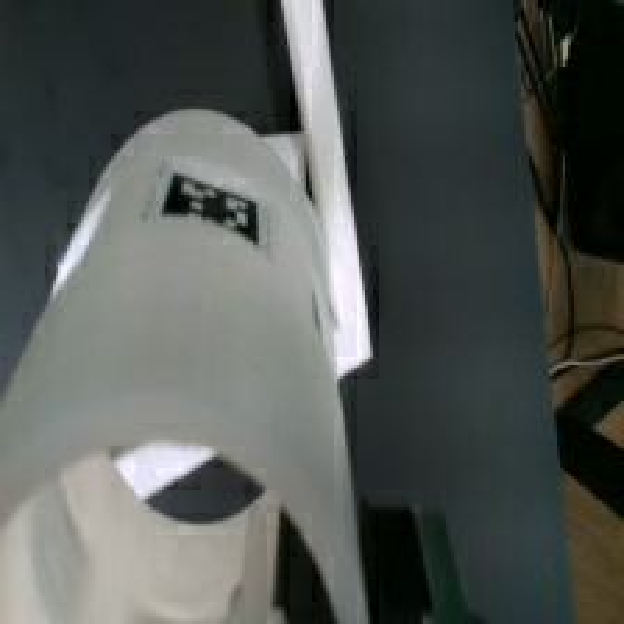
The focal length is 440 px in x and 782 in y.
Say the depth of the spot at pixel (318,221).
30.5 centimetres.
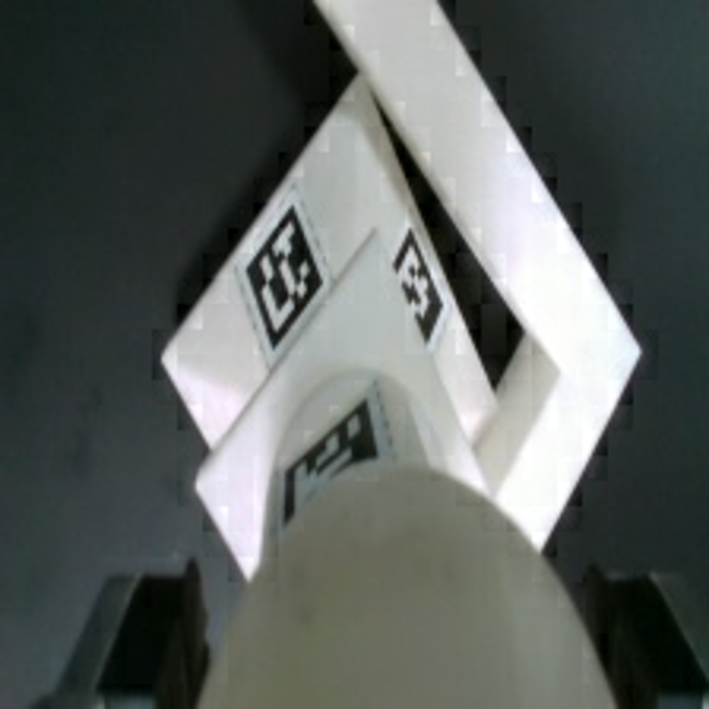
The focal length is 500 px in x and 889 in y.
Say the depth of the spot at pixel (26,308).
17.0 centimetres.
